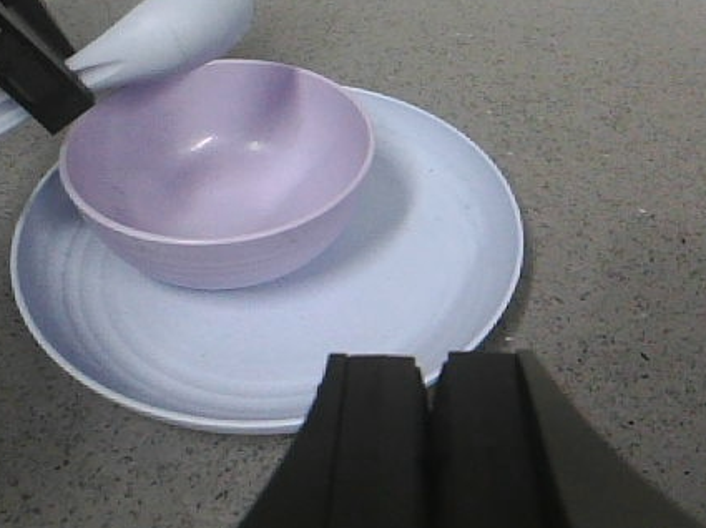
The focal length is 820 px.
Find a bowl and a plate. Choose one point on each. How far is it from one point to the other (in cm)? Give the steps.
Bowl: at (218, 175), depth: about 40.5 cm
Plate: at (417, 279), depth: about 37.3 cm
Offset across the image: about 10.9 cm
Depth offset = 40.5 - 37.3 = 3.2 cm
Straight-line distance = sqrt(offset across the image^2 + depth offset^2) = sqrt(10.9^2 + 3.2^2) = 11.4 cm
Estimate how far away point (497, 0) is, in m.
0.610
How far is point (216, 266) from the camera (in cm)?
31.6
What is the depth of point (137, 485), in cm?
29.6
